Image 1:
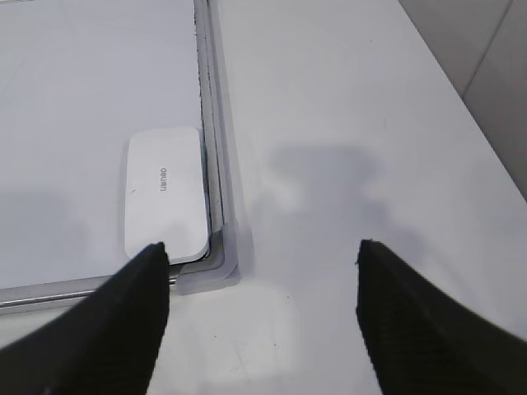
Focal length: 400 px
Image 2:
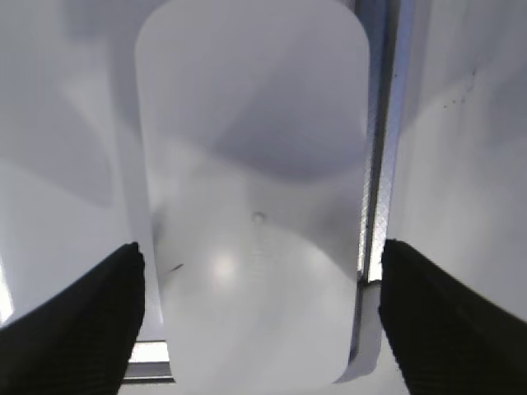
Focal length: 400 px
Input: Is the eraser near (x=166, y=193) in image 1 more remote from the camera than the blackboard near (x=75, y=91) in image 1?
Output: nope
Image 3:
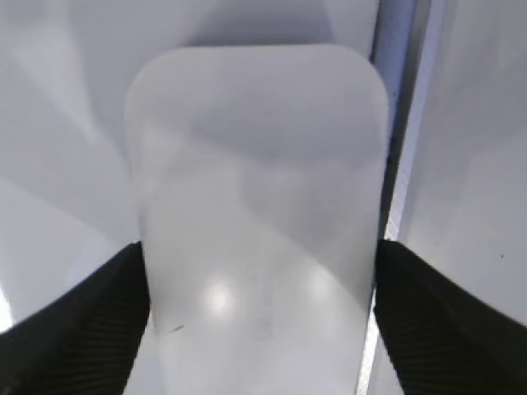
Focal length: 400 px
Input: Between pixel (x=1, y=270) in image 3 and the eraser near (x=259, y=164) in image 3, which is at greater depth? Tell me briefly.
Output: I think pixel (x=1, y=270) in image 3.
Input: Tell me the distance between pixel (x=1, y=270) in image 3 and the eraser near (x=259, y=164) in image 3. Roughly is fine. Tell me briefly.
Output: Roughly 109 mm.
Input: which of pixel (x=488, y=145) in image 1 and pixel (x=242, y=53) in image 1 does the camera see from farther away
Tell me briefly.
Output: pixel (x=242, y=53) in image 1
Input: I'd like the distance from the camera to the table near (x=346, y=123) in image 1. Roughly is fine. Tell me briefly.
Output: The camera is 417 mm from the table near (x=346, y=123) in image 1.
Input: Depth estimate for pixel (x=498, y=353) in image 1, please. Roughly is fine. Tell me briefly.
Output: The camera is 66 mm from pixel (x=498, y=353) in image 1.
